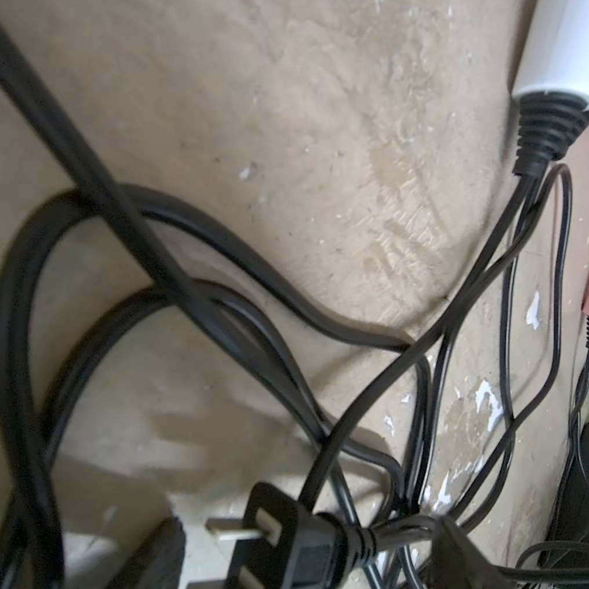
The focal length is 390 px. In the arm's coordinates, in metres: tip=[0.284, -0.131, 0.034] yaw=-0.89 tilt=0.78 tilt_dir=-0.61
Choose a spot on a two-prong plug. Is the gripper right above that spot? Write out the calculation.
Two-prong plug: at (282, 560)
Where the gripper would land: (312, 542)
Offset right in the image ≈ -0.011 m
Offset up in the image ≈ 0.004 m
Image right, in the arm's axes = (cos(yaw), sin(yaw)) = (cos(-0.89), sin(-0.89)) = (0.629, -0.777)
Image up, in the arm's axes = (-sin(yaw), cos(yaw)) = (0.777, 0.629)
Move = offset right × image right + offset up × image up = -0.011 × (0.629, -0.777) + 0.004 × (0.777, 0.629) = (-0.004, 0.011) m
Target = tip + move = (0.284, -0.131) + (-0.004, 0.011) = (0.280, -0.120) m
Distance to move = √((-0.004)² + 0.011²) = 0.012 m
Lined up (within 0.02 m)? 0.012 < 0.02, so yes
